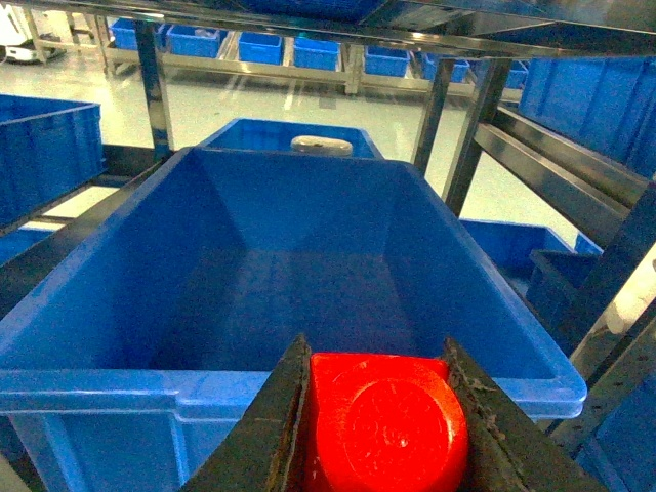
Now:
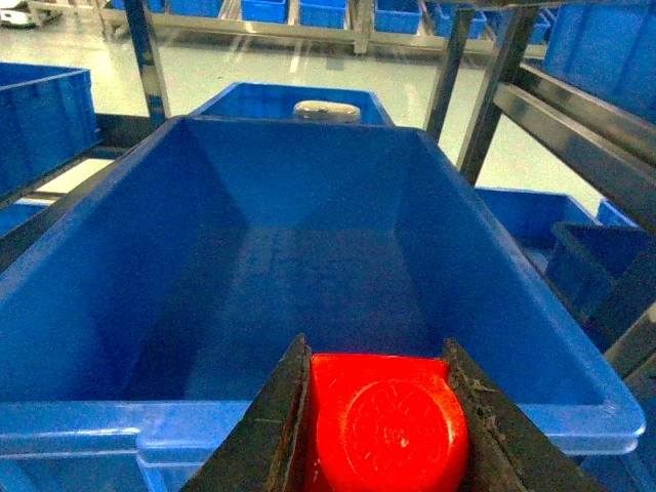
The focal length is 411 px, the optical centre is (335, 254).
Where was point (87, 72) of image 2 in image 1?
[98, 106]
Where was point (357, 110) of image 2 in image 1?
[349, 145]
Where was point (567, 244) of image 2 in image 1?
[542, 268]
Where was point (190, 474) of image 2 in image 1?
[215, 433]
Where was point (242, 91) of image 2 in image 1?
[243, 126]
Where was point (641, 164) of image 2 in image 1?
[602, 195]
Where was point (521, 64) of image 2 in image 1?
[498, 106]
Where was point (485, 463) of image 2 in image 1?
on the gripper
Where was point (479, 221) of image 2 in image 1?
[458, 240]
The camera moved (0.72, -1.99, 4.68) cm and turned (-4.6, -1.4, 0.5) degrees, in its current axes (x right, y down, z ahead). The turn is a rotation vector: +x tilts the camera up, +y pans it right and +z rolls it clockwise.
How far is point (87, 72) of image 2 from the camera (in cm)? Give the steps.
In image 1: (98, 106)
Lens distortion: small
Corrected for the turn = (98, 106) rotated by (4.6, 1.4, -0.5) degrees = (102, 72)
Shift in x = 102 - 87 = 15 px
Pixels from centre = 102 - 335 = -233 px
Depth = (focal length * move right - pixels from centre * move ahead) / shift = (411 * 0.72 - (-233) * 4.68) / 15 = (295.92 - (-1090.44)) / 15 = 1386.36 / 15 = 92.4 cm
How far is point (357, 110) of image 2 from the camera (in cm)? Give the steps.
In image 1: (349, 145)
Lens distortion: small
Corrected for the turn = (349, 145) rotated by (4.6, 1.4, -0.5) degrees = (358, 109)
Shift in x = 358 - 357 = 1 px, too small to triangulate
Depth by eye: about 83.8 cm
